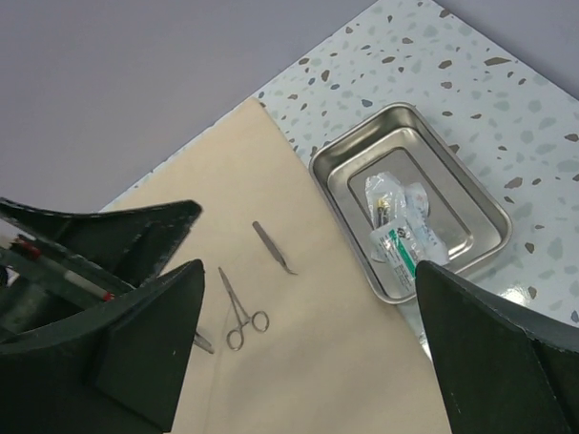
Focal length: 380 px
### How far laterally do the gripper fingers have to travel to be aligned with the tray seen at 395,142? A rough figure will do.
11 cm right

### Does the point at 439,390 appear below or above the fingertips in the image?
below

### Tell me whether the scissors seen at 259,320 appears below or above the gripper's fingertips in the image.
below

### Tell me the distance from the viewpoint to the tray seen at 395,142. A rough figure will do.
52 cm

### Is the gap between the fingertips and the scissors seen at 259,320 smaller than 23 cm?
no

